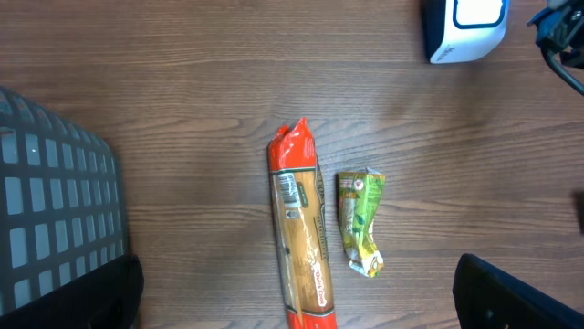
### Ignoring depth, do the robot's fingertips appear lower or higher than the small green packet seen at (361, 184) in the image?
lower

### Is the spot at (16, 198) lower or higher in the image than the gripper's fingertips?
higher

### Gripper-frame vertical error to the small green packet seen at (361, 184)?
down: 0.115 metres

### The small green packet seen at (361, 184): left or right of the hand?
right

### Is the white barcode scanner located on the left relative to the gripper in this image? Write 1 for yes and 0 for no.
0

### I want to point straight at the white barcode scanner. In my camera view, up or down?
up

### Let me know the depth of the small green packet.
0.378 metres

